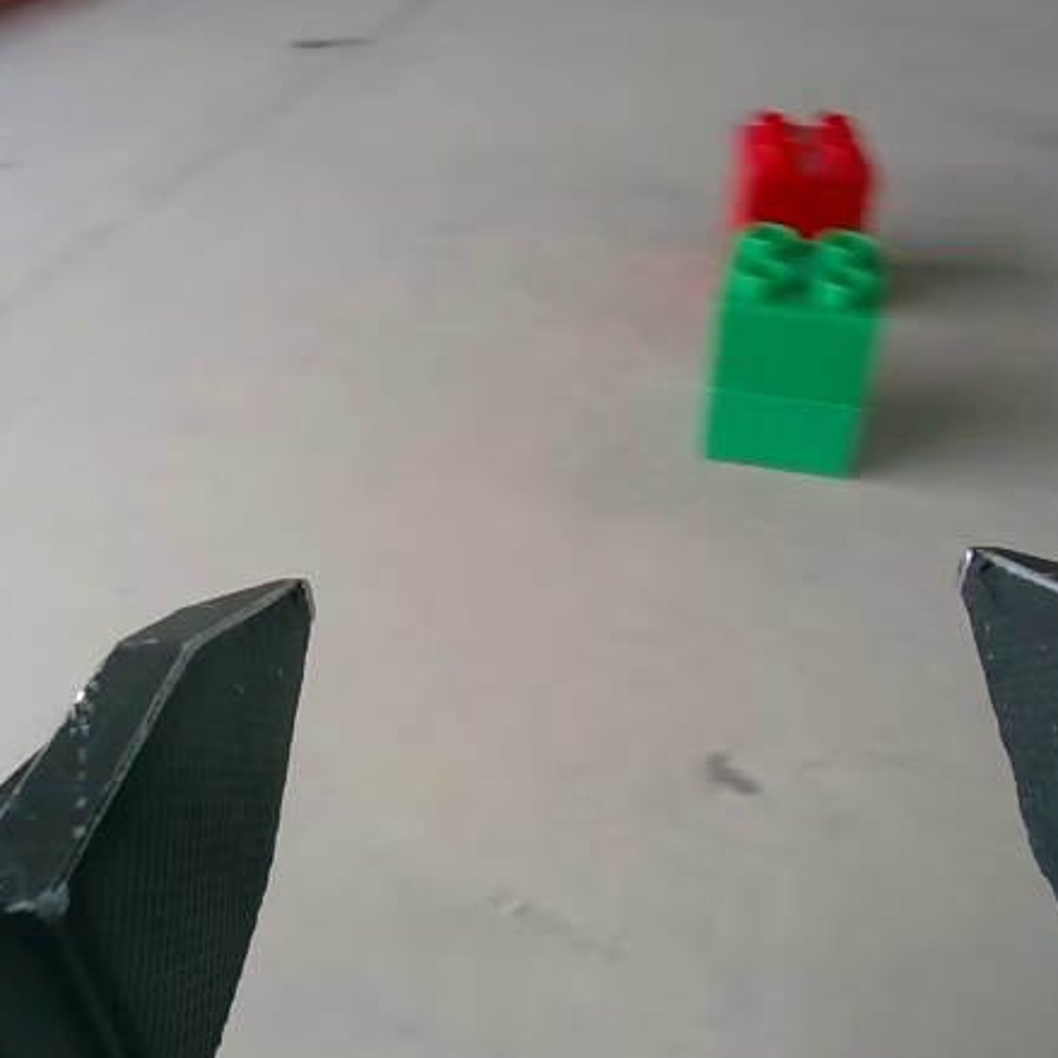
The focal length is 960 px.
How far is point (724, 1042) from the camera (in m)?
0.12
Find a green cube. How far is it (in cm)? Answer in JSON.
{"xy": [796, 331], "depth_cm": 18.2}
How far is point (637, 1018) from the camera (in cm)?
11.9
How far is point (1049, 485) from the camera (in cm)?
19.0
